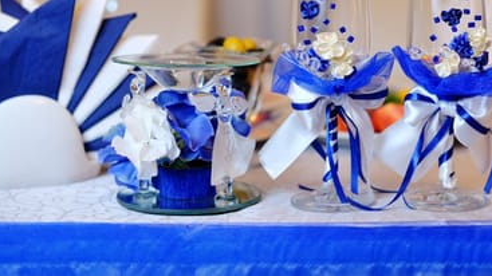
Can you tell whether the blue ribbon bow at pixel (325, 115) is broader than 4.8 inches?
No
Can you tell whether the candle holder at pixel (184, 134) is broader than 7 inches?
No
